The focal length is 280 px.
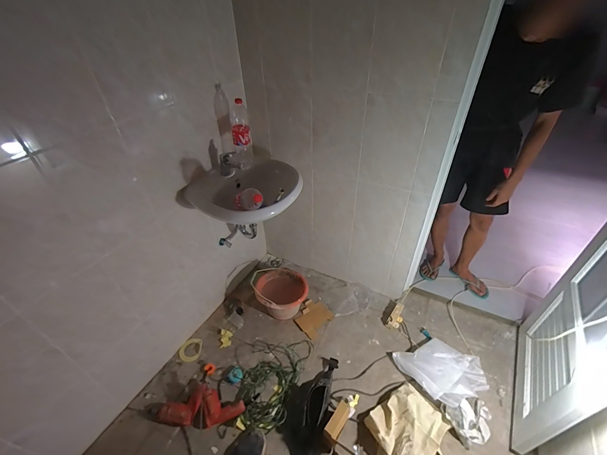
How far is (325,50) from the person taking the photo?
112.3 centimetres

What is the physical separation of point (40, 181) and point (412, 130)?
122.6 cm

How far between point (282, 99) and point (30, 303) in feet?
4.103

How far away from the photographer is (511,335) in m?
1.499

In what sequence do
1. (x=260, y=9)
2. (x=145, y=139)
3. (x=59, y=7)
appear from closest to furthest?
(x=59, y=7)
(x=145, y=139)
(x=260, y=9)

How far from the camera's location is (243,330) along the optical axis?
1561 millimetres

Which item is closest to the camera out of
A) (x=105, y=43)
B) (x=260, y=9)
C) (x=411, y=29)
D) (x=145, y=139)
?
(x=105, y=43)

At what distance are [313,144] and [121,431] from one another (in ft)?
5.086

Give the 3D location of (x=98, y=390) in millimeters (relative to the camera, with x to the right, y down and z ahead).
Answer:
(-820, 651, 1132)

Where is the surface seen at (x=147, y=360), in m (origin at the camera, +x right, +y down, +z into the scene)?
(-0.727, 0.617, 1.314)

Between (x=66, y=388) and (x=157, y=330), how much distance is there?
1.195 feet

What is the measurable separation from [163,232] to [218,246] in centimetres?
38.6

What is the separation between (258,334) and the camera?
1558 mm

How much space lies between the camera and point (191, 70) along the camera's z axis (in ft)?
3.699

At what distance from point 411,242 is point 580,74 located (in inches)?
33.92

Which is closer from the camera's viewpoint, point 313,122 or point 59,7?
point 59,7

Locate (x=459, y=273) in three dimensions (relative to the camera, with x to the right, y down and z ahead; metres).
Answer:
(0.946, 0.278, 1.717)

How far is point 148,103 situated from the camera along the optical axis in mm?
1064

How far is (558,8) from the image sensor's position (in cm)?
92.0

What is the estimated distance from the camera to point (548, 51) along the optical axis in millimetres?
994

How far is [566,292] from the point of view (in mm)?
1148

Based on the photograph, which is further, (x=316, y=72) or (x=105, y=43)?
(x=316, y=72)

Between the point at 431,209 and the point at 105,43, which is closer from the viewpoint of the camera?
the point at 105,43
